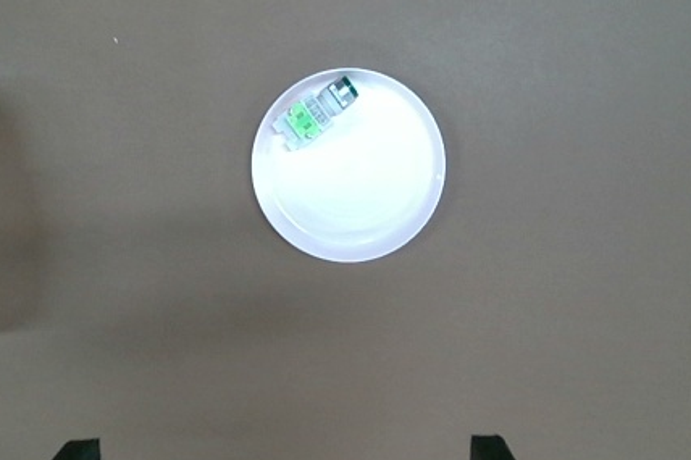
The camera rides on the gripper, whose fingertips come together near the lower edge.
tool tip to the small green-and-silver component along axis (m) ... 0.43
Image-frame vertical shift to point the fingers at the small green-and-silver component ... up
